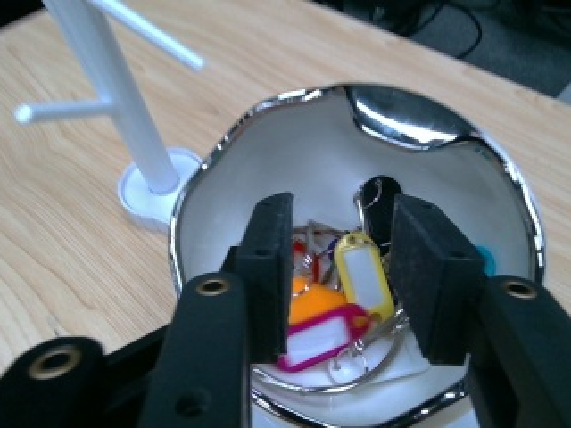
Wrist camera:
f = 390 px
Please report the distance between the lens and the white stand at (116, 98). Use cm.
roughly 19.4 cm

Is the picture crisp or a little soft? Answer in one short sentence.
The picture is a little soft and grainy.

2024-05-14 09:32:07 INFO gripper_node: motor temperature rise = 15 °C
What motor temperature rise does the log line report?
15 °C

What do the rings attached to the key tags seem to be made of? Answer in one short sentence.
They seem to be made of metal.

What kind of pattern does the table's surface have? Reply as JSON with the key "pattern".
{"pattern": "wood grain"}

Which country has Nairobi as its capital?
Kenya

